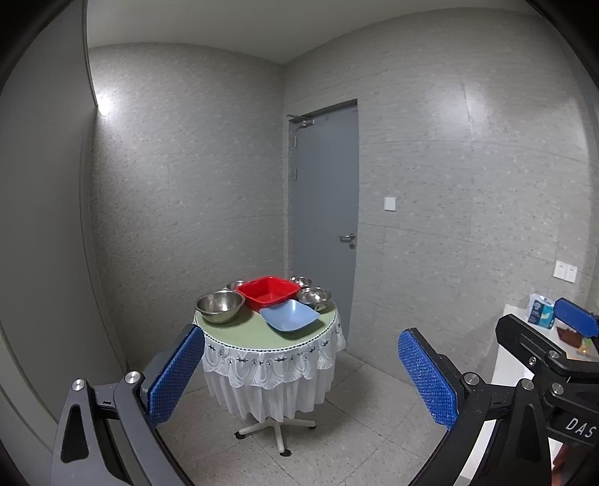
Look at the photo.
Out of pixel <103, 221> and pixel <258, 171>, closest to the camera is pixel <103, 221>.
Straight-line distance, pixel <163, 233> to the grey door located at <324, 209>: 154 centimetres.
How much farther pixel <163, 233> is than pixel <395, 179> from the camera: 28 centimetres.
